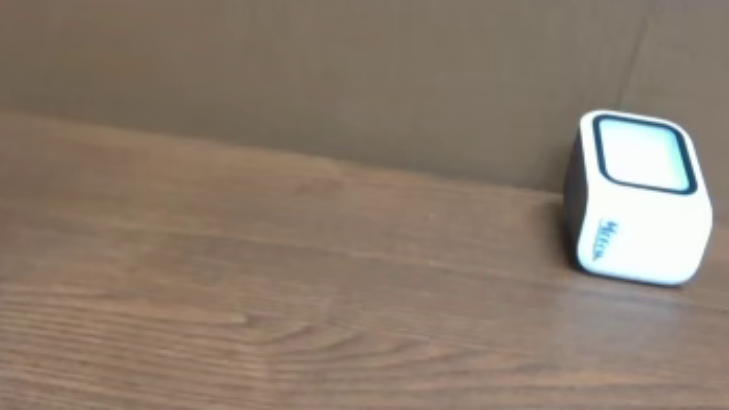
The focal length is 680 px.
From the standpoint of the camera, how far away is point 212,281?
43.1 cm

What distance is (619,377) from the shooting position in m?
0.39

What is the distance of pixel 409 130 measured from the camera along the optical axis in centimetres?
62.4

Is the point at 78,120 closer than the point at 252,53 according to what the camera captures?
No

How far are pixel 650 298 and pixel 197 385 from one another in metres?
0.32

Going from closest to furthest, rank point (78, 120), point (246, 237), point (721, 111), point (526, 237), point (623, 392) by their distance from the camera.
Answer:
point (623, 392)
point (246, 237)
point (526, 237)
point (721, 111)
point (78, 120)

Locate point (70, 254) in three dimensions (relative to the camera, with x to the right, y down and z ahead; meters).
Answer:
(-0.190, 0.032, 0.437)

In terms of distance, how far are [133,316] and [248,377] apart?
8.4 cm

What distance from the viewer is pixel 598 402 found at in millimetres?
370

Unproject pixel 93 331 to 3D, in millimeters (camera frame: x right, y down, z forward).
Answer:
(-150, 70, 372)

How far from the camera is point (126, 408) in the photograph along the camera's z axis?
1.060ft

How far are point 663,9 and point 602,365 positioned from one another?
31.1 cm

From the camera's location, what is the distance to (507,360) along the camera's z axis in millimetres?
395

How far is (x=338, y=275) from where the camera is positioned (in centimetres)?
45.4

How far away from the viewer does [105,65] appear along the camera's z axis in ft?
2.08

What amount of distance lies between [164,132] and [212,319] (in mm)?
310

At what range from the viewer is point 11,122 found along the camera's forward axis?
60.9cm

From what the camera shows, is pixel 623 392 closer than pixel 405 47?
Yes

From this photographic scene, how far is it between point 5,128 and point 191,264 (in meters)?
0.27

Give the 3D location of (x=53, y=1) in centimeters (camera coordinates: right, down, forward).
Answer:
(-27.4, -17.9, 61.2)

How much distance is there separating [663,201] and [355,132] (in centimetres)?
27.5

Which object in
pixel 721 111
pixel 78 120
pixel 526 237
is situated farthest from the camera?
pixel 78 120

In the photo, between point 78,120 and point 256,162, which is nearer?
point 256,162
